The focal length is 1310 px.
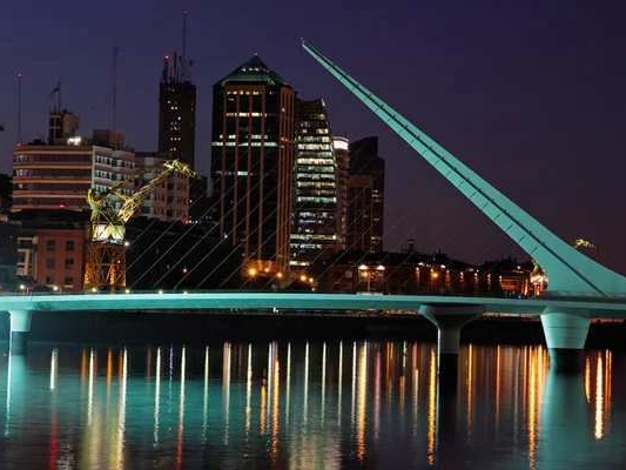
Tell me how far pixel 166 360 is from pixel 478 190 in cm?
1796

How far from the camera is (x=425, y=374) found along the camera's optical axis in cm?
6054

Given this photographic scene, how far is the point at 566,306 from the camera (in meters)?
58.3

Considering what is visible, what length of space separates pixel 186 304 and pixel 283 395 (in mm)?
12331

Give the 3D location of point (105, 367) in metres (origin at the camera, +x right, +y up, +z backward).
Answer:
(-9.38, -5.96, -59.14)

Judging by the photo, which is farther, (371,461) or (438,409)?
(438,409)

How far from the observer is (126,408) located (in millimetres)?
41945

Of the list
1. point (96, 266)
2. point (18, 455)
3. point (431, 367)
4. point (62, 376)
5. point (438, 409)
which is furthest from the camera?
point (96, 266)

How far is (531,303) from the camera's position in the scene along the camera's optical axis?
2300 inches

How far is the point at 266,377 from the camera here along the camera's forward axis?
56307mm

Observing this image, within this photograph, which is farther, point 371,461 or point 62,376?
point 62,376

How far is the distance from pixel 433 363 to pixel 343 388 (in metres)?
17.7

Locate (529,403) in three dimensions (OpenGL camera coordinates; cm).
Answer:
(772, -602, -4664)

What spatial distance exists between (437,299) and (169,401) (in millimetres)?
17107

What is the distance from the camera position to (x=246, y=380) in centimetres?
5488

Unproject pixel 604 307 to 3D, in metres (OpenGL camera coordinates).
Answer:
(12.70, -3.15, -56.92)

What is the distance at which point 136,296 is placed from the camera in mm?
59781

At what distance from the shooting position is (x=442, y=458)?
108 feet

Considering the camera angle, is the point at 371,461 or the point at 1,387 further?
the point at 1,387

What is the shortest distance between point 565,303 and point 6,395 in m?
25.5

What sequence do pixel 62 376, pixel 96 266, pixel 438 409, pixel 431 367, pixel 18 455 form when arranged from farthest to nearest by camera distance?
pixel 96 266
pixel 431 367
pixel 62 376
pixel 438 409
pixel 18 455

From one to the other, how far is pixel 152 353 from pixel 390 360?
42.7 ft

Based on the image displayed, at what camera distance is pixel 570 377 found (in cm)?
5841
